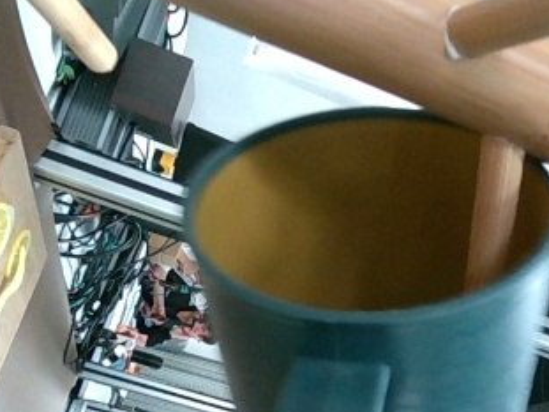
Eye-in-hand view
Is the point at [92, 340] further away from the camera than the point at [165, 59]? (Y/N)
Answer:
Y.
From the camera's point of view, which is nearer: the point at [23, 324] or the point at [359, 244]?
Answer:
Should be the point at [359, 244].
Check which of the point at [380, 366] and the point at [466, 207] is farther from the camera.
Answer:
The farther one is the point at [466, 207].
If I'm looking through this camera, how far away is the point at [267, 253]? Round it.
Answer:
Around 0.17 m.
